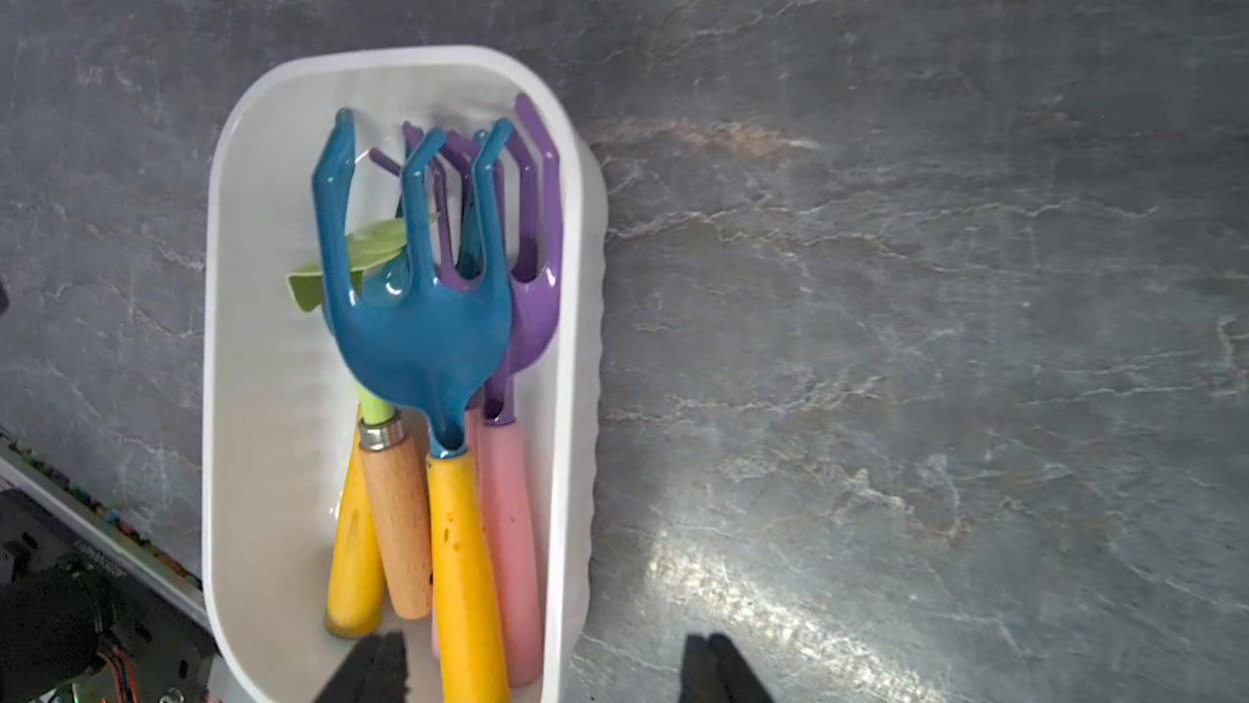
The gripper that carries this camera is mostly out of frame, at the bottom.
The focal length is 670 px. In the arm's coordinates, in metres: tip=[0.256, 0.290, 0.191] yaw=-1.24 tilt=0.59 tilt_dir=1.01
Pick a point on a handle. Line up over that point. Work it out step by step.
Handle: pixel (467, 594)
Going straight down, the gripper lands at: (722, 430)
Gap right in the image ≈ -0.083 m
Gap up in the image ≈ -0.054 m
Image right, in the arm's axes = (cos(yaw), sin(yaw)) = (cos(-1.24), sin(-1.24)) = (0.325, -0.946)
Image up, in the arm's axes = (-sin(yaw), cos(yaw)) = (0.946, 0.325)
Move = gap right · image right + gap up · image up = -0.083 · (0.325, -0.946) + (-0.054) · (0.946, 0.325) = (-0.078, 0.061) m
Goal = tip + move = (0.256, 0.290) + (-0.078, 0.061) = (0.178, 0.351) m
Distance to move = √((-0.078)² + 0.061²) = 0.099 m
Already lined up (within 0.02 m)? 0.099 ≥ 0.02, so no
